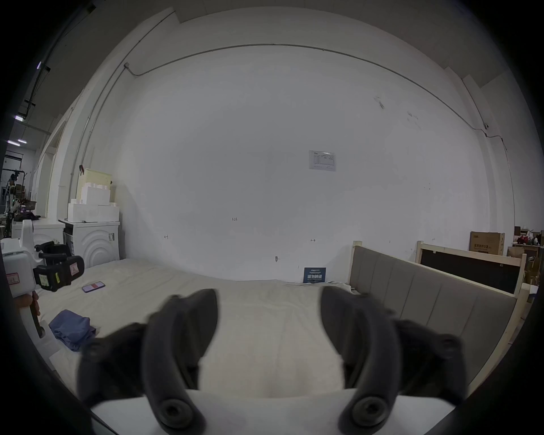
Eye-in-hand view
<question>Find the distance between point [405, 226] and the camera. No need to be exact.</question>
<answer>It's roughly 120 centimeters from the lens.</answer>
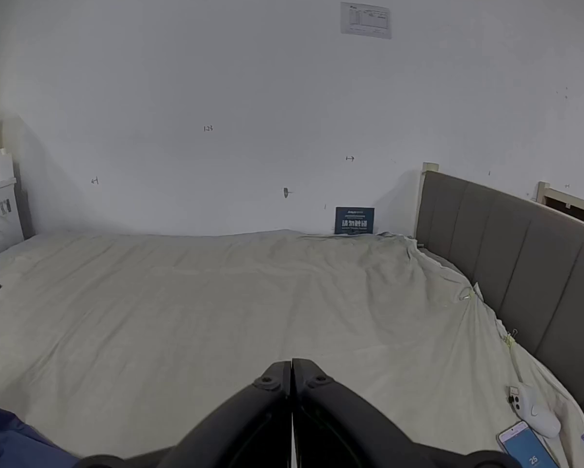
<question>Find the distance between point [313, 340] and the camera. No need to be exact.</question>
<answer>It's roughly 54 centimeters from the lens.</answer>
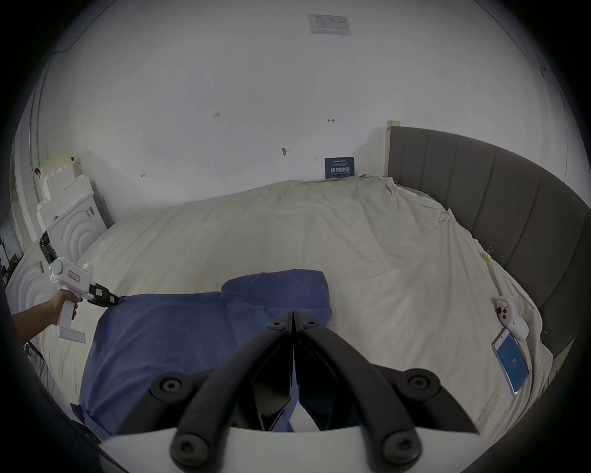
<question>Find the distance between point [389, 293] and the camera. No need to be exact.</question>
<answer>It's roughly 29 centimeters from the lens.</answer>
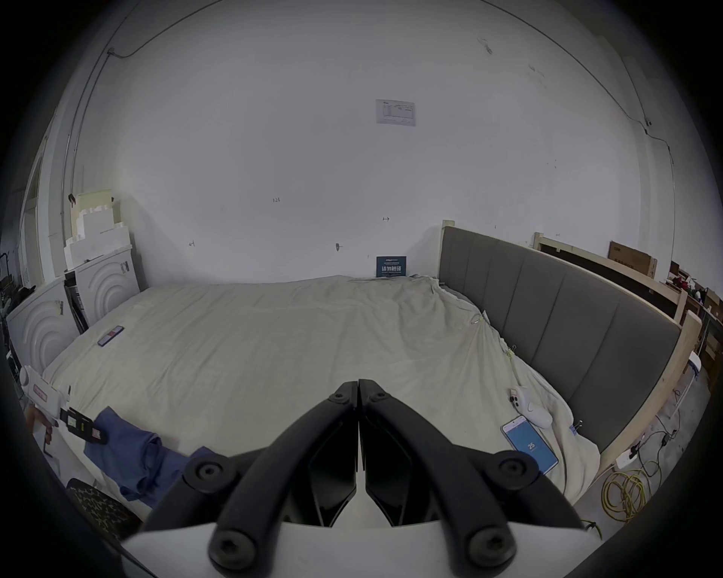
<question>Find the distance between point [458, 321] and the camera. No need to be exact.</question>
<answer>It's roughly 69 centimeters from the lens.</answer>
